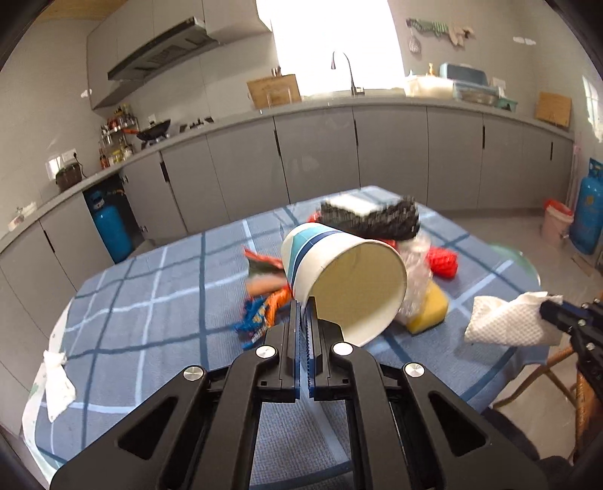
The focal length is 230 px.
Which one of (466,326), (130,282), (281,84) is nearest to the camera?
(466,326)

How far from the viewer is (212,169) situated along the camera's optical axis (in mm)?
1323

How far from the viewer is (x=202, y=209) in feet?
4.87

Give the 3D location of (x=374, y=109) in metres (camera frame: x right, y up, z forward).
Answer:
(0.395, 0.728, 1.023)

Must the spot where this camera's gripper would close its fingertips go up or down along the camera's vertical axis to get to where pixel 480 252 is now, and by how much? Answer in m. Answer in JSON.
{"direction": "up", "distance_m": 0.027}

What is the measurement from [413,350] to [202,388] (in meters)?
0.23

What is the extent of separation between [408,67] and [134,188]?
2298mm

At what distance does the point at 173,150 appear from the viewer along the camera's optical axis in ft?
4.15

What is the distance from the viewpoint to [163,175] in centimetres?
135.5

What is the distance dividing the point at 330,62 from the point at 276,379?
1610 mm

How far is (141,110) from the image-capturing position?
1.58 metres

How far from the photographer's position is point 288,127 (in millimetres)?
1140

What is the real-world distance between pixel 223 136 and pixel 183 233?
0.81 meters

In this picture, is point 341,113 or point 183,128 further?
point 183,128

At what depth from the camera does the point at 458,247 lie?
33.6 cm

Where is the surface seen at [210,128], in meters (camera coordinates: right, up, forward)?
(-0.519, 0.698, 1.170)

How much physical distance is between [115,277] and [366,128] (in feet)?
4.13

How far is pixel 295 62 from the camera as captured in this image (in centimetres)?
133.3

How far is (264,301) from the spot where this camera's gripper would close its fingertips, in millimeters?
143

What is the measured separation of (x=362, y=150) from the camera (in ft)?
3.81

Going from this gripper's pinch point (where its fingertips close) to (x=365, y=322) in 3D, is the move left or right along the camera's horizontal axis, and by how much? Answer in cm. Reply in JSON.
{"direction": "right", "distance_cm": 4.5}

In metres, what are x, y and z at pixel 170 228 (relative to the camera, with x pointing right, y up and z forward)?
(-0.986, 0.147, 1.600)

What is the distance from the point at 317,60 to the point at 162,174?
139.2 cm

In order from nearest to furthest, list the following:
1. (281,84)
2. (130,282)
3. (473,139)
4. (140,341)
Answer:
1. (140,341)
2. (130,282)
3. (473,139)
4. (281,84)

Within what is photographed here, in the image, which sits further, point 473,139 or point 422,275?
point 473,139

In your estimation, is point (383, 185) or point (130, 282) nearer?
point (130, 282)

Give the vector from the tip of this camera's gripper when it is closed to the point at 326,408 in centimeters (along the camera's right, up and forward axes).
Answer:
(2.6, -11.4, 4.8)
